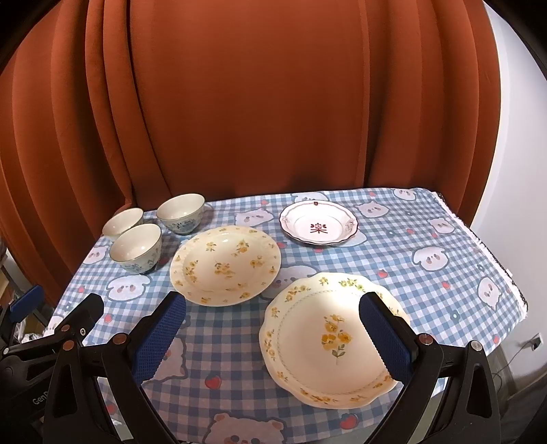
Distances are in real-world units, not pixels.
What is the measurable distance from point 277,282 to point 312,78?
1.577ft

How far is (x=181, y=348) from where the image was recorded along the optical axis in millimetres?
261

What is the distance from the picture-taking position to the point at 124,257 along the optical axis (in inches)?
14.62

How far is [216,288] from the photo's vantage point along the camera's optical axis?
34.3cm

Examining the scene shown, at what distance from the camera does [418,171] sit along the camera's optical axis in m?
0.600

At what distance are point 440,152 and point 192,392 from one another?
0.932 meters

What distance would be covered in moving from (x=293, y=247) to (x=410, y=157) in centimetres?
53.0

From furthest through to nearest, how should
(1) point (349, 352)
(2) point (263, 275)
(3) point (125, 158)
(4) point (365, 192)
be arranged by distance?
(4) point (365, 192), (3) point (125, 158), (2) point (263, 275), (1) point (349, 352)

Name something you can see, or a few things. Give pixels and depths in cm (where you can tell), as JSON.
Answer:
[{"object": "white wall", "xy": [512, 171]}, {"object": "scalloped flowered plate", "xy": [324, 338], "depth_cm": 26.5}, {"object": "red motif", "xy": [318, 226], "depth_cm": 48.0}, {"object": "large round yellow-flowered plate", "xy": [225, 263], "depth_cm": 39.9}]

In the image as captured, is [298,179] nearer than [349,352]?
No

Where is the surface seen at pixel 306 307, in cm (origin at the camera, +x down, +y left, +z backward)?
(11.2, -5.2, -30.4)

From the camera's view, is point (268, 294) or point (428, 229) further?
point (428, 229)

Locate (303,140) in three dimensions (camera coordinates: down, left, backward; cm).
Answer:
(-25.2, -8.5, -52.5)

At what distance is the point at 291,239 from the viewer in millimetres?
458

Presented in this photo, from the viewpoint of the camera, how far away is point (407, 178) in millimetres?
619

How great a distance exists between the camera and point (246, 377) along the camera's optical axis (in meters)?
0.230

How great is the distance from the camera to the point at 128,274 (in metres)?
0.383

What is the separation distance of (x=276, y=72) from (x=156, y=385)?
2.156 ft
